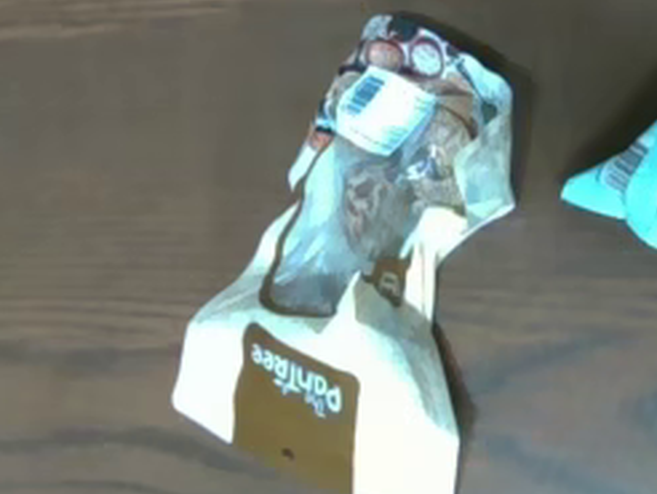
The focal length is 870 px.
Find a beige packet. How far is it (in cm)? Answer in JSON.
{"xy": [311, 377], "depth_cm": 37.8}
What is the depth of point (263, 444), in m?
0.40
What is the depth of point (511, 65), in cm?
43.5
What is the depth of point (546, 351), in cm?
38.9
